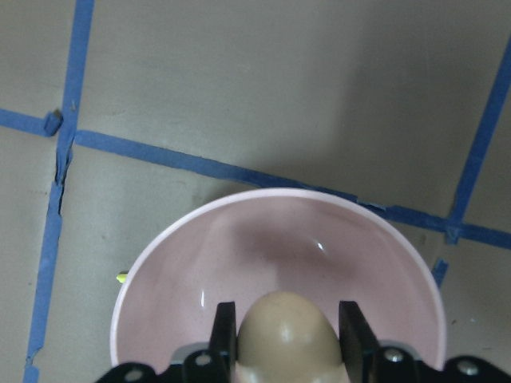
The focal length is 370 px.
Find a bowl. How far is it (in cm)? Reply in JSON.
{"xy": [309, 243], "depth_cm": 21.8}
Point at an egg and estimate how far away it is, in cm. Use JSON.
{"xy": [288, 342], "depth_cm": 14.2}
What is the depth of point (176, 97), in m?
0.213
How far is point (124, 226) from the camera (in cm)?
22.7
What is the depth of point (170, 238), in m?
0.181
